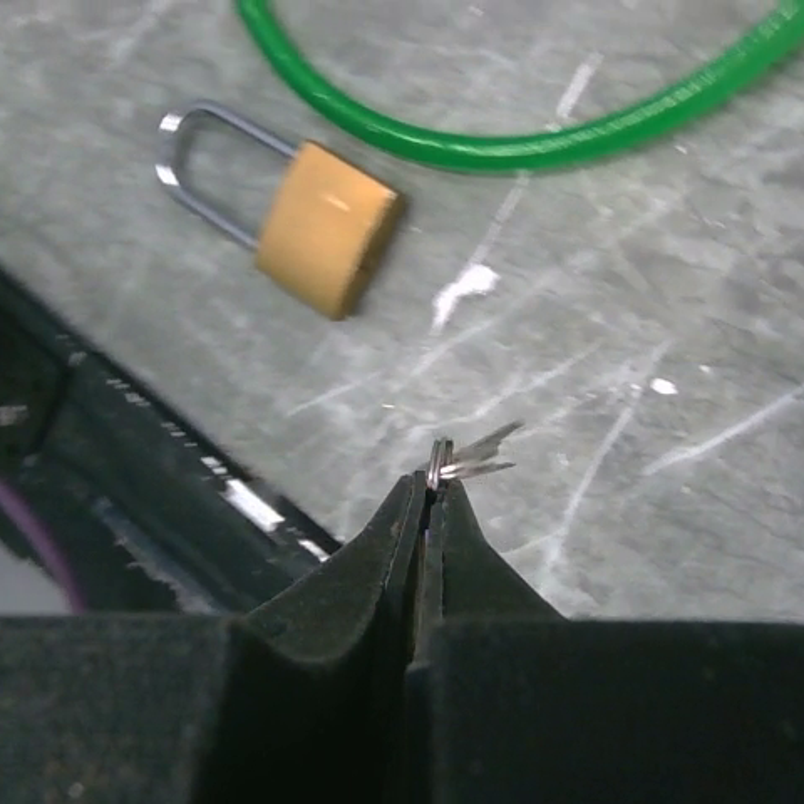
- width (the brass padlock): 0.048m
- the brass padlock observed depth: 0.281m
